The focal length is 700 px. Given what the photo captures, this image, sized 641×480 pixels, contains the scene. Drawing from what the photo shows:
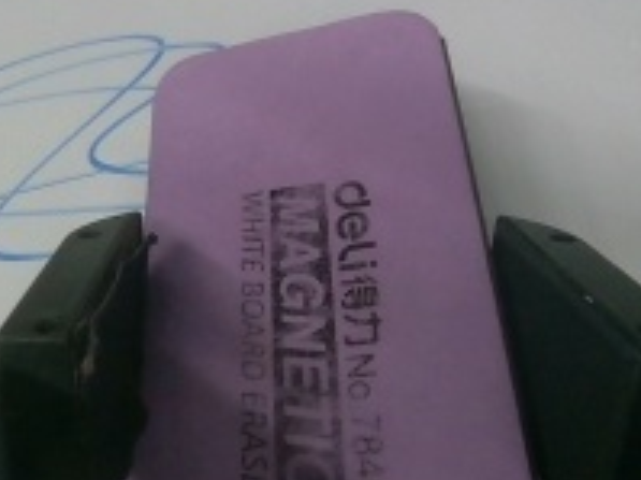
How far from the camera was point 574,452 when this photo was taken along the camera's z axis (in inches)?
3.03

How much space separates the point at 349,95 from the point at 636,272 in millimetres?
59

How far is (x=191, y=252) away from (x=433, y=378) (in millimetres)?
35

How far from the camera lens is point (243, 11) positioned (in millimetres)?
168

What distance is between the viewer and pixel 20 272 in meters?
0.145

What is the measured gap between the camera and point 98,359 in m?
0.072

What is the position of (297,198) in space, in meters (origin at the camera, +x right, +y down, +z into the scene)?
(-0.003, -0.005, 0.092)

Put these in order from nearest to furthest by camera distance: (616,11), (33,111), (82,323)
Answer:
(82,323), (616,11), (33,111)

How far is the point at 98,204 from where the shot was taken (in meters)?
0.149

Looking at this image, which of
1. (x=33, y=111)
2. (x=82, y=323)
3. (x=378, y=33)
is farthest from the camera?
(x=33, y=111)

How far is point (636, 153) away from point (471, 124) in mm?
29

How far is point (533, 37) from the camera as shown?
0.148 meters

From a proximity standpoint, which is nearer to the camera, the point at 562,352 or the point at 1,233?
the point at 562,352

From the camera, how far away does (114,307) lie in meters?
0.077

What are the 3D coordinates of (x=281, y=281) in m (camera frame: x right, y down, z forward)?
(-0.005, 0.005, 0.087)

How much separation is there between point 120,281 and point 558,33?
10.8 cm

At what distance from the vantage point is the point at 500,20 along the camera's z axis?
5.95 inches

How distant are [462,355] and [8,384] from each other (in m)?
0.049

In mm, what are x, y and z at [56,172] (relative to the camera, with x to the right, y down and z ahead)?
(-61, -16, 156)

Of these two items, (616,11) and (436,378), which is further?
(616,11)

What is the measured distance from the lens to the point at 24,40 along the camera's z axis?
181mm

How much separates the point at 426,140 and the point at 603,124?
0.058 metres

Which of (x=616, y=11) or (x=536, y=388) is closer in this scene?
(x=536, y=388)
